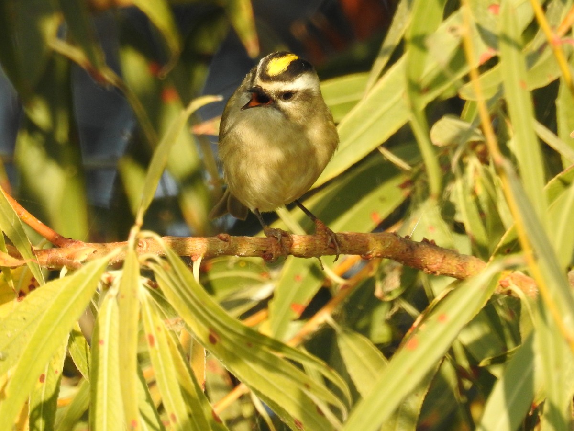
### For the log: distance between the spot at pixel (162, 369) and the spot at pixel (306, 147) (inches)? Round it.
5 inches

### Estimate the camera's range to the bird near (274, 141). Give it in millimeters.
385 millimeters

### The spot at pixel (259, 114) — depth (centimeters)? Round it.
39 centimeters

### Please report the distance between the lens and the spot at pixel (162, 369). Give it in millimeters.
265 millimeters

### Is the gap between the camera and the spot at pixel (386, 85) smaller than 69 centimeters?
yes

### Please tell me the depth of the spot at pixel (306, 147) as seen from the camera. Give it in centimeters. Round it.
39 centimeters

